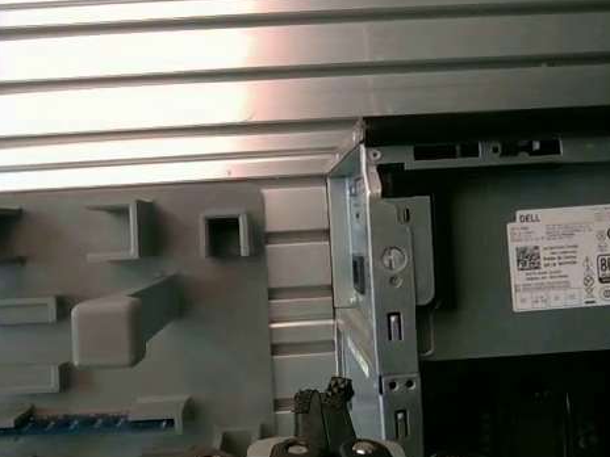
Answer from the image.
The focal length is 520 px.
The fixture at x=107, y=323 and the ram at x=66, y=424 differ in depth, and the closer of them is the fixture.
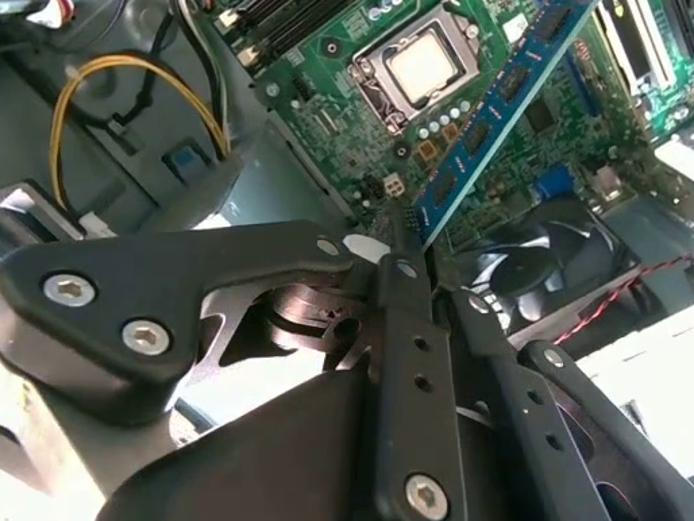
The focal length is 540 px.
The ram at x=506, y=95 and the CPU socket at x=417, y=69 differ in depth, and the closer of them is the ram.
